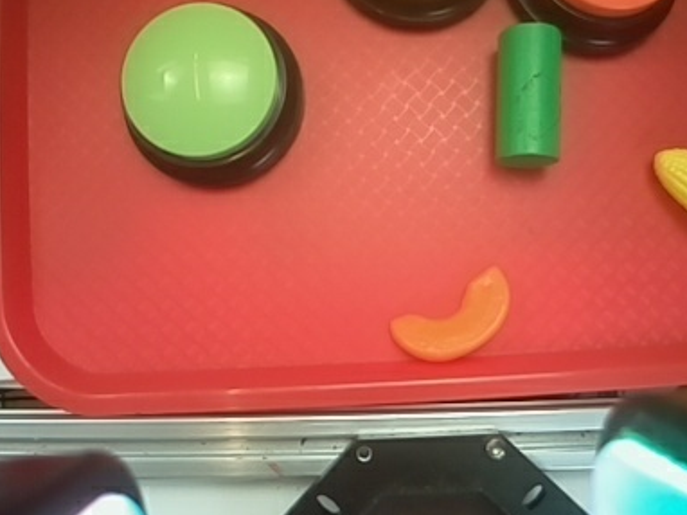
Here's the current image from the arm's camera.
depth to the red tray located at (339, 216) (cm): 29.3
point-to-point distance the red tray located at (339, 216)–the spot at pixel (90, 40) (cm): 15.6
d(the spot at pixel (200, 249), the spot at pixel (493, 487)) (cm): 17.8
the spot at pixel (671, 186) distance to camera (cm): 27.3
distance from the spot at pixel (223, 395) to the spot at pixel (579, 45) (cm): 24.1
